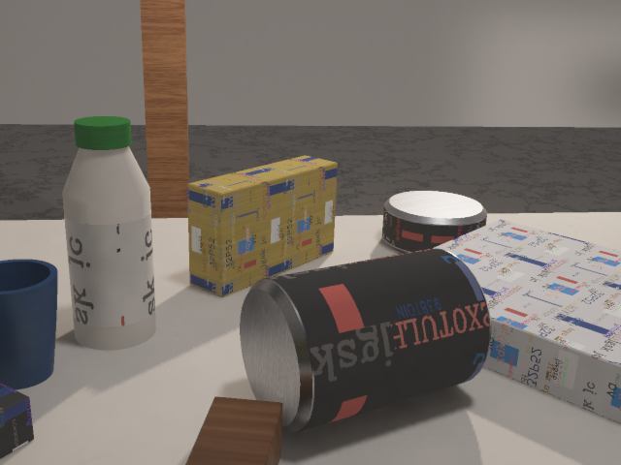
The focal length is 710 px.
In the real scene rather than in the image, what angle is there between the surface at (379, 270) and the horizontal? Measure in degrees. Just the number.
7
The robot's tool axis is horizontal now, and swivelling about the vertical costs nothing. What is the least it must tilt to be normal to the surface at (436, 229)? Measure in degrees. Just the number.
2
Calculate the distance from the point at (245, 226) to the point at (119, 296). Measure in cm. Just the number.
11.2
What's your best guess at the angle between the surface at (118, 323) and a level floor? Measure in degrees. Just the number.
89
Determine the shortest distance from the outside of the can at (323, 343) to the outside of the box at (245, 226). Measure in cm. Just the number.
10.7
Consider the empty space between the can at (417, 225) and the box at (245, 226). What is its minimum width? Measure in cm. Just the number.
4.7
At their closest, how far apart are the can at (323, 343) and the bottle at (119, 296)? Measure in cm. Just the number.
7.7
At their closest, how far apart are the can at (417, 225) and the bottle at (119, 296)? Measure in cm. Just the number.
21.7
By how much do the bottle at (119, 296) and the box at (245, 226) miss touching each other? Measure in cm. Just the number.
5.3
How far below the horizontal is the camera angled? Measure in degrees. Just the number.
19
